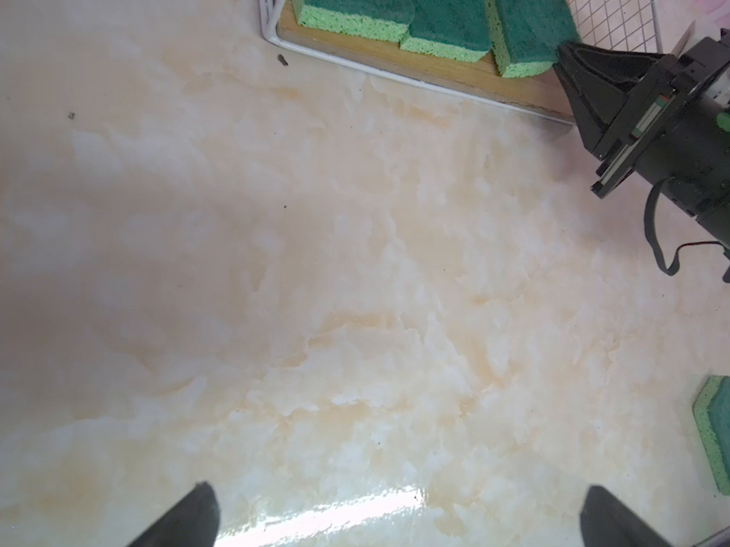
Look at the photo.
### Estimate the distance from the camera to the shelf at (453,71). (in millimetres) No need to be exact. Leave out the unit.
275

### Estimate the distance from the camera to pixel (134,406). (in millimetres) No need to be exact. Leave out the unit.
174

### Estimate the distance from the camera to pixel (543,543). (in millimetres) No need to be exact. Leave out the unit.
268

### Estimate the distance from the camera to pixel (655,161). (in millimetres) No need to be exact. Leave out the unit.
245

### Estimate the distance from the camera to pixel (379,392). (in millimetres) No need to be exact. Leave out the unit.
227

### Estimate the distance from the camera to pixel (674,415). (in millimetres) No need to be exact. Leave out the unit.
377

